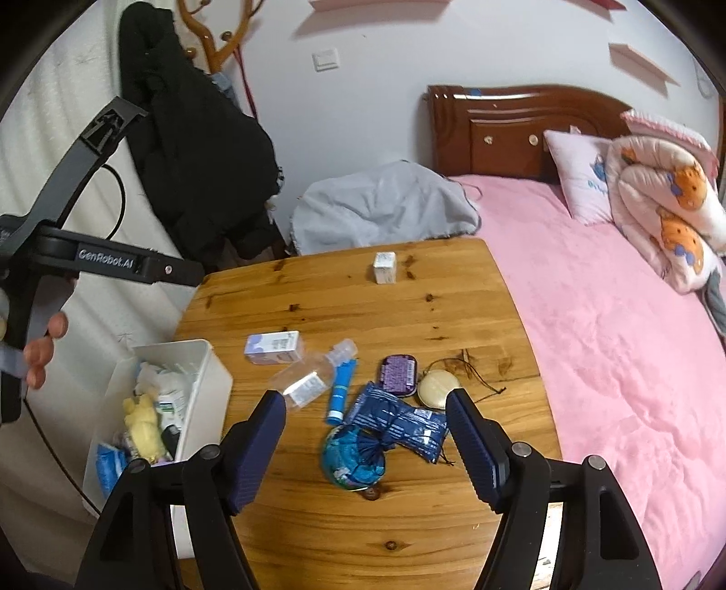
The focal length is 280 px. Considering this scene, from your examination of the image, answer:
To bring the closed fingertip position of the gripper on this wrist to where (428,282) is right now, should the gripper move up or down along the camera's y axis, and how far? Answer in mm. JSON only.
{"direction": "up", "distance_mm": 85}

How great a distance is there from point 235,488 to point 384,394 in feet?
0.843

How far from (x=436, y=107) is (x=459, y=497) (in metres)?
1.008

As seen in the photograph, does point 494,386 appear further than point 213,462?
Yes

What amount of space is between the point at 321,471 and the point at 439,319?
10.32 inches

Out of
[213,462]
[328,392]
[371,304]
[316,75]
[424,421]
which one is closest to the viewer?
[213,462]

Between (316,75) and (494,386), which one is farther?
(316,75)

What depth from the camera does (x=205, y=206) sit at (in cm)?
51.9

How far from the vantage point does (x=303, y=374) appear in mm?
343

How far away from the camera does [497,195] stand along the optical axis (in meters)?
0.770

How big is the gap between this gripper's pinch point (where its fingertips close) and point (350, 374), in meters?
0.230

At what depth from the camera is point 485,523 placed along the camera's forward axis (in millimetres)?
209

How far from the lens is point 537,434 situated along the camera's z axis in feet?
0.846

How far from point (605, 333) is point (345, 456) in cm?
54.6

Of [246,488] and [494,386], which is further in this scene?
[494,386]

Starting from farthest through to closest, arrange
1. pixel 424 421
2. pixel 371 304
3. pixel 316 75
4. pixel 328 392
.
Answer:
pixel 316 75 > pixel 371 304 > pixel 328 392 > pixel 424 421

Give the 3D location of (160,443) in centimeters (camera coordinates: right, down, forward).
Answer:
(-29.2, 18.6, 27.9)

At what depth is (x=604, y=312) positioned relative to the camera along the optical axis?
44.5cm

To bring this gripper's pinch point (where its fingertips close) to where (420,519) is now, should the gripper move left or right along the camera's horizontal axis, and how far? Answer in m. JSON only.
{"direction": "right", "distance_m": 0.055}

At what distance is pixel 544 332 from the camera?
1.478 ft

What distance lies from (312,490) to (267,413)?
24.4cm

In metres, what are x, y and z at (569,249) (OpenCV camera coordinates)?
(0.532, -0.163, 0.575)

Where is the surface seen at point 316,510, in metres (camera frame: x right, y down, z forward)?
(-0.058, 0.225, 0.252)

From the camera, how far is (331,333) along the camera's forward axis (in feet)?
1.359

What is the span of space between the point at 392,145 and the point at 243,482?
107.5cm

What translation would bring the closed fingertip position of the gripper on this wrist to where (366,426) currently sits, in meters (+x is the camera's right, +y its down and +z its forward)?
(-0.001, 0.089, 0.156)

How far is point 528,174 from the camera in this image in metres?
0.808
